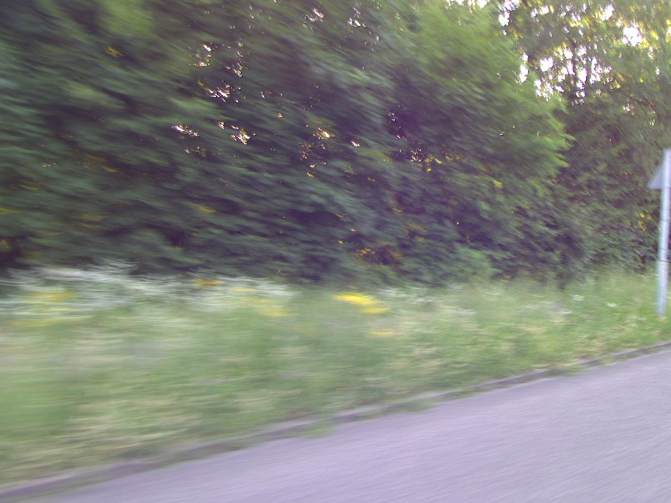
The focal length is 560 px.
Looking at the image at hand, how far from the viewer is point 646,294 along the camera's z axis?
31.5 ft

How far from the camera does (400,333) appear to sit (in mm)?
5987

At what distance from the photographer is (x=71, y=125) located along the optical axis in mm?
9295

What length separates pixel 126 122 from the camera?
28.9ft

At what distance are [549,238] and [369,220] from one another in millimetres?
6366

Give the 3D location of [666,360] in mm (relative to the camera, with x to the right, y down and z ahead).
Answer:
(4759, 1503, 7699)

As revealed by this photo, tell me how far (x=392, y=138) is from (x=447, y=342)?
6.61m

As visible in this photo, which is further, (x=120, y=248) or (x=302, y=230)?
(x=302, y=230)

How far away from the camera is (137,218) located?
9.74 meters

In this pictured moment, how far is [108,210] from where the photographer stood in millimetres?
9659

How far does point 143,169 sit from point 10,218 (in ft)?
6.82

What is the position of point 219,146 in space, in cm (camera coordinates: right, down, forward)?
(-199, -174, 1006)

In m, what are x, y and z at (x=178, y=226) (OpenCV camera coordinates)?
(-2.75, -0.43, 10.32)

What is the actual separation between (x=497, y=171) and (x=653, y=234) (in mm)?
9115

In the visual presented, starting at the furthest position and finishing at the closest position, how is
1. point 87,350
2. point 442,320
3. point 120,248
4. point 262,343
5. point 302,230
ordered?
point 302,230 > point 120,248 > point 442,320 > point 262,343 > point 87,350

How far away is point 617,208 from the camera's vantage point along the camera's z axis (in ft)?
54.2

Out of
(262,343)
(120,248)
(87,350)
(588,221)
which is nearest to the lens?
(87,350)

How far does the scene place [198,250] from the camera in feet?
33.5

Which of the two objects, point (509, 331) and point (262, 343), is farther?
point (509, 331)

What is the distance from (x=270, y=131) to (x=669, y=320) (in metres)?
7.93

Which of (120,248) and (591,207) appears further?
(591,207)

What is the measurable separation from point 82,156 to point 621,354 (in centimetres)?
905

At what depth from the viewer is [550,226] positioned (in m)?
15.1
